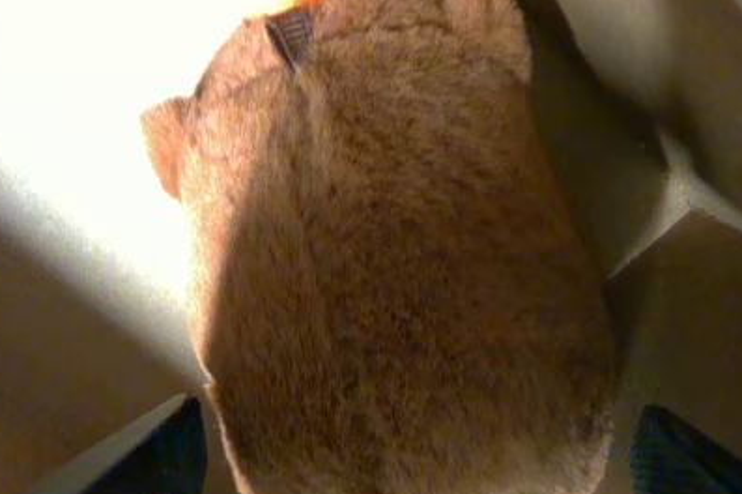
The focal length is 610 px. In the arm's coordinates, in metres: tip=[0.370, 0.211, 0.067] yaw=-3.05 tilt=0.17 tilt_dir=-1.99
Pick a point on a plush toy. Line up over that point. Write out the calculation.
Plush toy: pixel (402, 341)
Spot straight below the gripper: (413, 450)
Error right in the image ≈ -0.002 m
Error up in the image ≈ 0.022 m
Image right, in the arm's axes = (cos(yaw), sin(yaw)) = (cos(-3.05), sin(-3.05)) = (-0.996, -0.091)
Image up, in the arm's axes = (-sin(yaw), cos(yaw)) = (0.091, -0.996)
Move = error right * image right + error up * image up = -0.002 * (-0.996, -0.091) + 0.022 * (0.091, -0.996) = (0.004, -0.022) m
Goal = tip + move = (0.370, 0.211) + (0.004, -0.022) = (0.374, 0.189) m
Length of the move = sqrt(0.004^2 + (-0.022)^2) = 0.022 m
Lined up before the move (within 0.02 m)? 0.022 >= 0.02, so no
